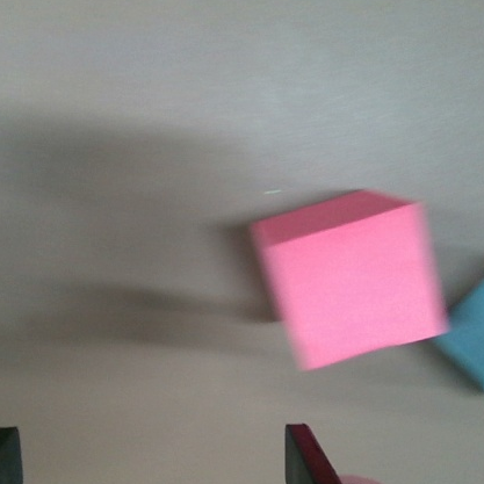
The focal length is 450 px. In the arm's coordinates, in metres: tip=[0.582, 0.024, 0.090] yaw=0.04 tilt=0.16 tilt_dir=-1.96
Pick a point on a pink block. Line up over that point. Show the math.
Pink block: at (347, 260)
Where the gripper would land: (174, 329)
Offset right in the picture ≈ 0.076 m
Offset up in the picture ≈ 0.055 m
Picture right, in the arm's axes = (cos(yaw), sin(yaw)) = (cos(0.04), sin(0.04)) = (0.999, 0.040)
Picture up, in the arm's axes = (-sin(yaw), cos(yaw)) = (-0.040, 0.999)
Move = offset right × picture right + offset up × picture up = 0.076 × (0.999, 0.040) + 0.055 × (-0.040, 0.999) = (0.074, 0.058) m
Target = tip + move = (0.582, 0.024) + (0.074, 0.058) = (0.656, 0.082) m
Length of the move = √(0.074² + 0.058²) = 0.094 m
Lined up before moving (within 0.02 m)? 0.094 ≥ 0.02, so no
